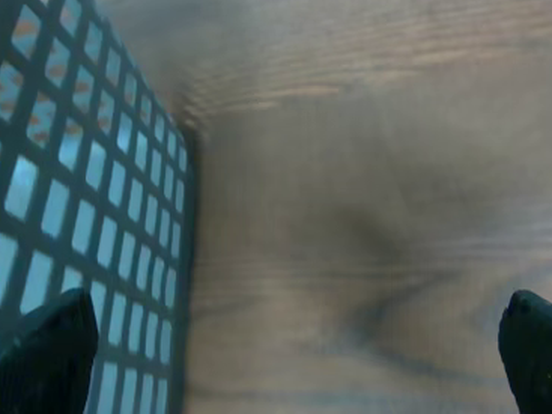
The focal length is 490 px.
Q1. The basket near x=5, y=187 is how far from the camera? Tell me briefly.
A1. 20cm, roughly.

Q2. Relative to the hand, does the basket fall on the left or right? Tell me briefly.
A2. From what I can see, left.

